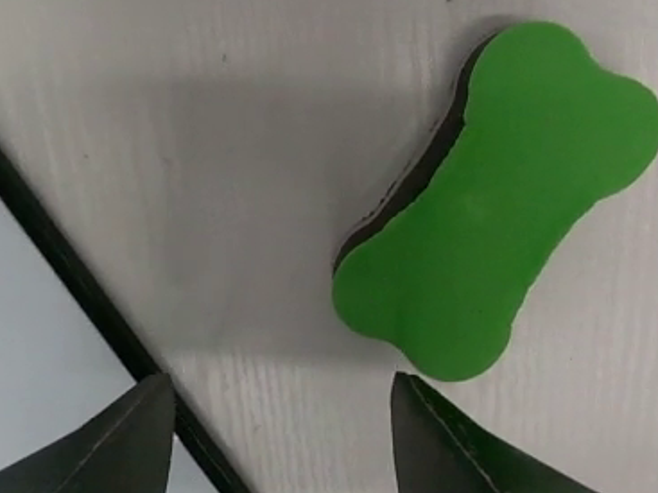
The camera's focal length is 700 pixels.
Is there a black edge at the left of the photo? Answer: Yes, a black strip runs diagonally along the left side.
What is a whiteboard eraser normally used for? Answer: It is used for wiping marker off a whiteboard.
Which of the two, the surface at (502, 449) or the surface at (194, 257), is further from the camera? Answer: surface at (194, 257)
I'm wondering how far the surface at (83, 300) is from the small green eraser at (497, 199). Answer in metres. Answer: 0.098
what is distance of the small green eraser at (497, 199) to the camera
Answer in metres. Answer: 0.147
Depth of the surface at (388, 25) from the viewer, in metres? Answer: 0.153
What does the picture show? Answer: A green bone-shaped object that looks like a whiteboard eraser lies on a pale surface, with dark gripper fingers at the bottom and a black-edged white panel on the left.
